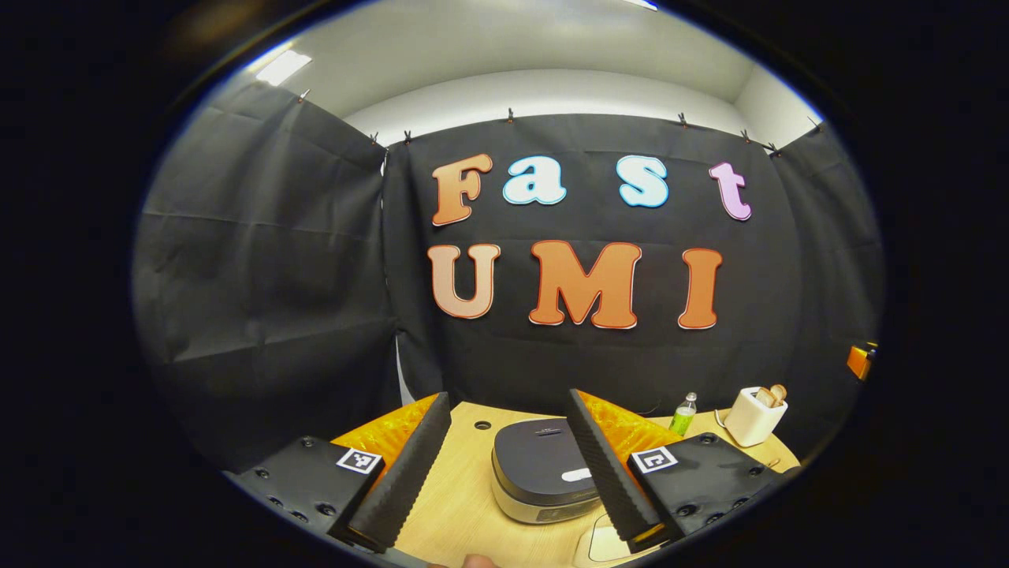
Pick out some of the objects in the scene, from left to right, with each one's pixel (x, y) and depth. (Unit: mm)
1. orange letter: [443, 258]; 973 mm
2. orange letter: [452, 184]; 946 mm
3. black curtain: [499, 360]; 901 mm
4. blue letter: [538, 178]; 835 mm
5. orange letter: [611, 278]; 756 mm
6. blue letter: [645, 185]; 712 mm
7. green bottle: [684, 413]; 454 mm
8. orange letter: [702, 263]; 652 mm

